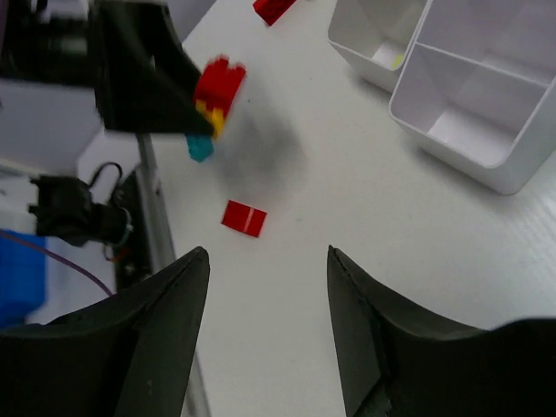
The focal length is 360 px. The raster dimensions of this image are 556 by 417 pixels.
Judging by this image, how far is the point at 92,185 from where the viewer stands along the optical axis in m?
0.76

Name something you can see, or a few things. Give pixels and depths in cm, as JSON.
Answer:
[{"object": "red brick", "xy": [243, 218], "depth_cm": 42.0}]

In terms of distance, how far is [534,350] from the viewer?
1.32 inches

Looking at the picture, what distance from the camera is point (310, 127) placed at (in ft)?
1.35

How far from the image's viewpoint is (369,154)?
1.166 feet

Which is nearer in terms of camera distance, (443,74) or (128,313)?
(128,313)

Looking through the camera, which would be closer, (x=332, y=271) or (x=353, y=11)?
(x=332, y=271)

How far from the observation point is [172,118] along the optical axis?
30.1 cm

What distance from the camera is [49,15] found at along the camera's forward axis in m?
0.30

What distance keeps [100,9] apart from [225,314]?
32.5 centimetres

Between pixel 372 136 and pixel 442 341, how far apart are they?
334 millimetres

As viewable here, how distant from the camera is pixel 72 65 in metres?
0.30

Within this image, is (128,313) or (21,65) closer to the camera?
(128,313)

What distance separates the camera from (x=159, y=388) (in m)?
0.09

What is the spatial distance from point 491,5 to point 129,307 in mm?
291

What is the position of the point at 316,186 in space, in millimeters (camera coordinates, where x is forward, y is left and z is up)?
(387, -41, 24)

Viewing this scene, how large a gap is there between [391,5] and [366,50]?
0.07m

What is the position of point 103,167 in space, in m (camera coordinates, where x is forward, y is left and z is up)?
(0.740, 0.360, 0.085)
